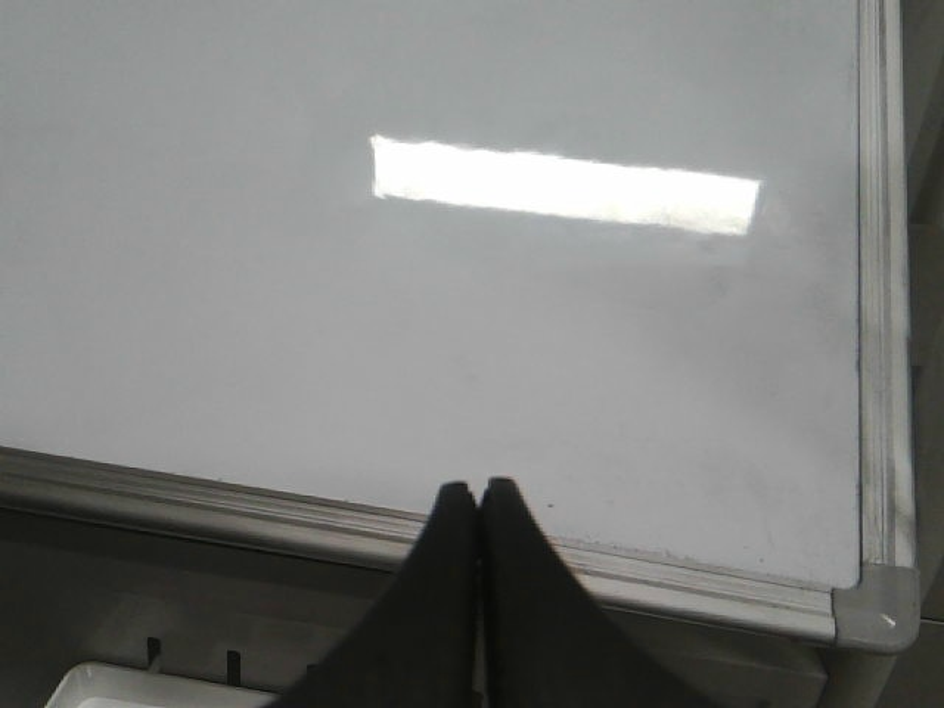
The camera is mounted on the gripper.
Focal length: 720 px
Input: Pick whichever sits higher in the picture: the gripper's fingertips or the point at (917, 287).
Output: the point at (917, 287)
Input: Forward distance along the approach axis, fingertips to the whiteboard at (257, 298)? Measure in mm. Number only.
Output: 192
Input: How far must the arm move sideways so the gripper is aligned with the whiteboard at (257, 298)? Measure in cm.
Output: 9.0 left
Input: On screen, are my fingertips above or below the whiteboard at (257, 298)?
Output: below
